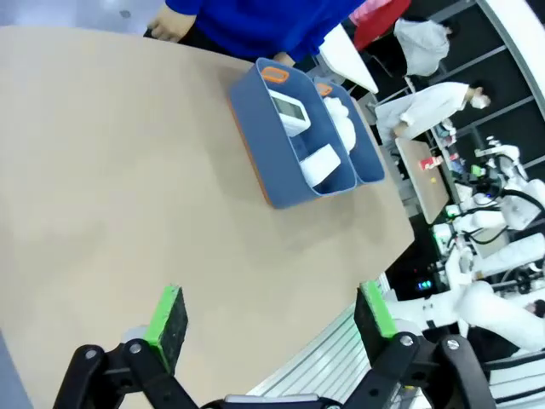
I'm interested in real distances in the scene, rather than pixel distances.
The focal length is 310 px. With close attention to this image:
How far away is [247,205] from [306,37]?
1.725 ft

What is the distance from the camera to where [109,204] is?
0.34 m

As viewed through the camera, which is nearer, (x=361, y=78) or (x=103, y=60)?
(x=103, y=60)

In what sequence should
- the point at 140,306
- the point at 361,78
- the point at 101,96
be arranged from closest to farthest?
the point at 140,306 → the point at 101,96 → the point at 361,78

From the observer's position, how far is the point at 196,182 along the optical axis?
444 mm

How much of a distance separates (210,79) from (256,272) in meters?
0.36

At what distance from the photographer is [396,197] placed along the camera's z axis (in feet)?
3.49

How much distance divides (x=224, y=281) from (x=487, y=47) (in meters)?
4.24

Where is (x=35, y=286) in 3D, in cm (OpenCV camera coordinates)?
(-24.2, 7.9, 24.3)

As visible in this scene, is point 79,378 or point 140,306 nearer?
point 79,378

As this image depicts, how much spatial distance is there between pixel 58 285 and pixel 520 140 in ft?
13.64

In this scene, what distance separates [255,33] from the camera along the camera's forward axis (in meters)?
0.65

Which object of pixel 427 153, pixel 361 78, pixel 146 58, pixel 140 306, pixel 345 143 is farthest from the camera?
pixel 427 153

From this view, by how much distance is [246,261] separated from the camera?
18.32 inches

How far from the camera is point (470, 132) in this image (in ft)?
10.45

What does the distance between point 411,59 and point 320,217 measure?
262.6cm

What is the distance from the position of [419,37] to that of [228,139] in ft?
8.82

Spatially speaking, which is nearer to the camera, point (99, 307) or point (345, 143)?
point (99, 307)

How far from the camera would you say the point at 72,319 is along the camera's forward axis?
10.32 inches

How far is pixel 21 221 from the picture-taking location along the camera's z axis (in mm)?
251

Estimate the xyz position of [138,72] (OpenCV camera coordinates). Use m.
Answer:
(-0.212, -0.217, 0.425)

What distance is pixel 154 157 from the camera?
0.41 metres

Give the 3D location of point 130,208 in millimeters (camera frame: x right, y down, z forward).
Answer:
(-175, -1, 356)
